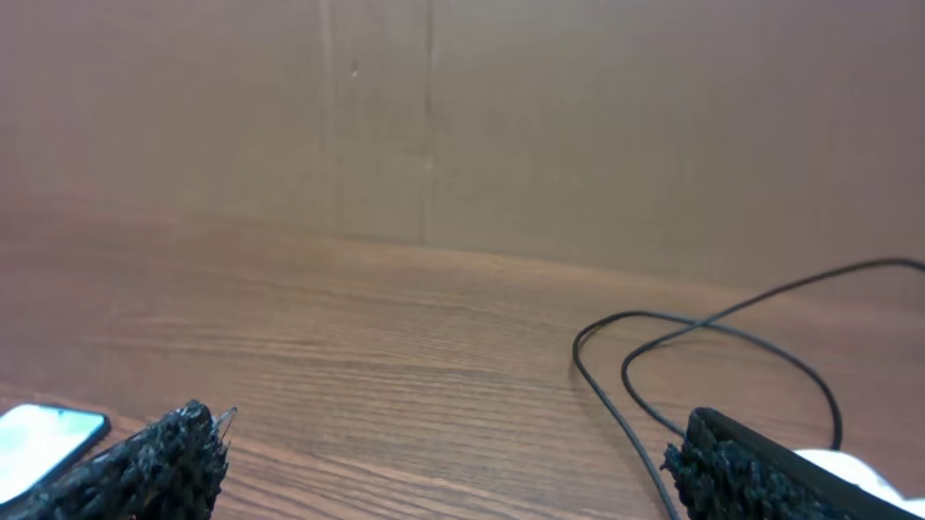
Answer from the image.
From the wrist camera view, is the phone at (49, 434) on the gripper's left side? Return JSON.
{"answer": true}
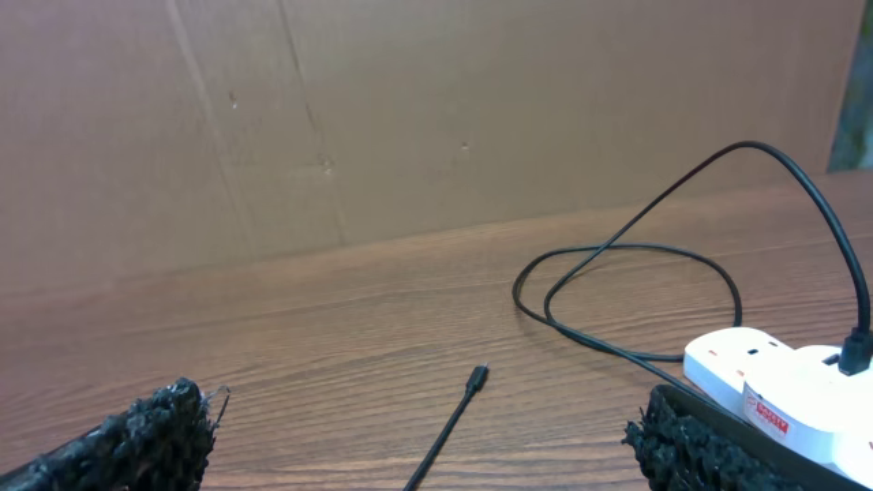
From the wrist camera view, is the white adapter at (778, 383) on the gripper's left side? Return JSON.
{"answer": false}
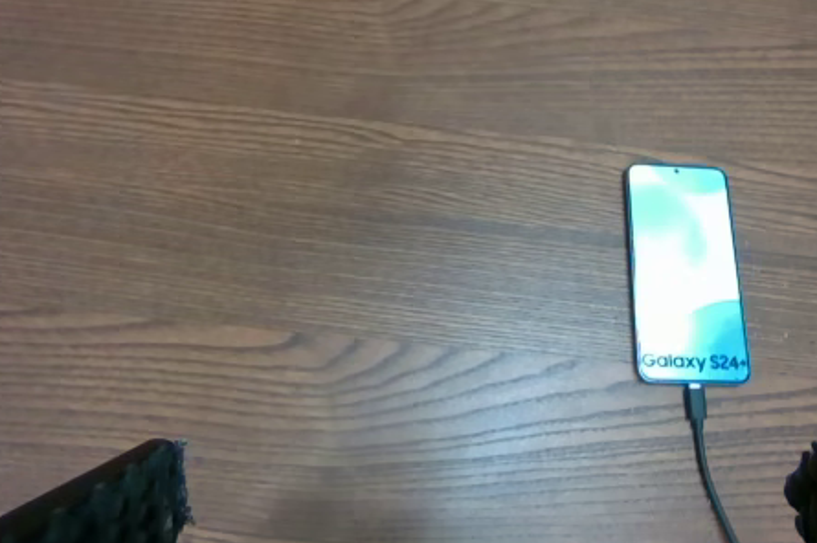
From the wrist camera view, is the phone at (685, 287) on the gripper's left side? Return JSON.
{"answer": false}
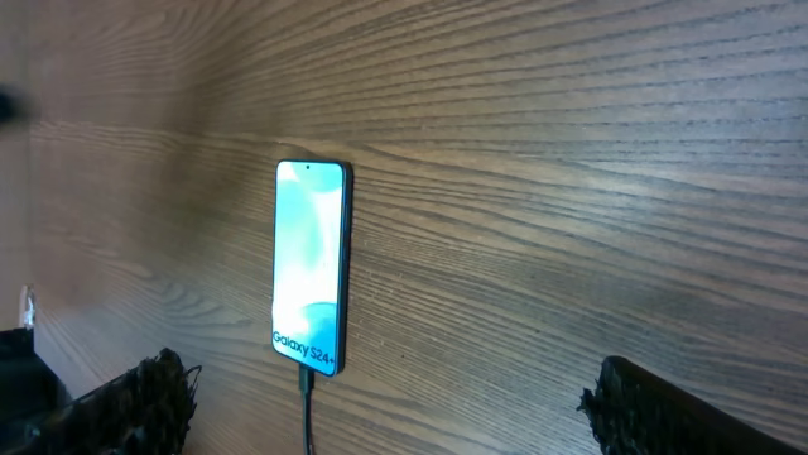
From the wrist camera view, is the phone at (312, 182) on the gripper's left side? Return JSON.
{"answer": true}
